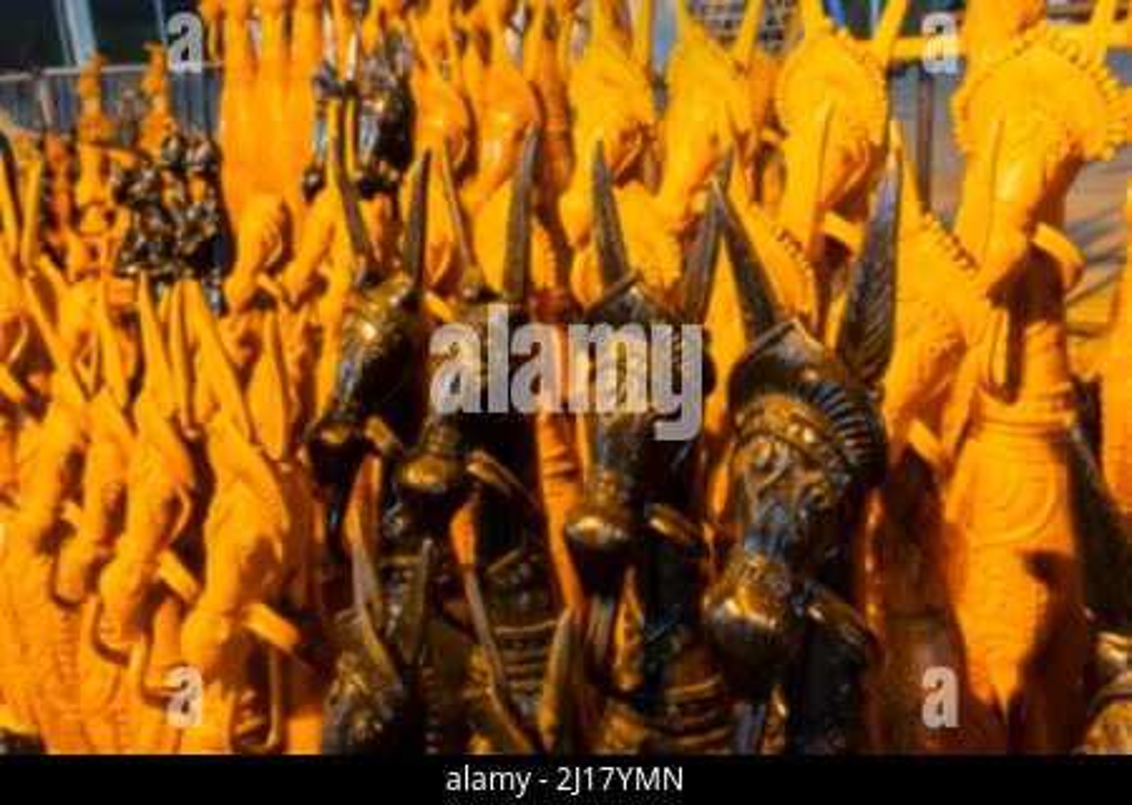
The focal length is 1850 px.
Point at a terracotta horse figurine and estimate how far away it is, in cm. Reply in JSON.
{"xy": [252, 557], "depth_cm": 98.3}
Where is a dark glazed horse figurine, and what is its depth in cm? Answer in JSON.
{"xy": [494, 506], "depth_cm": 91.4}
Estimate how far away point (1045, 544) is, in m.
0.945
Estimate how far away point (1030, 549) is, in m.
0.945
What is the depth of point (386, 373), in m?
0.923
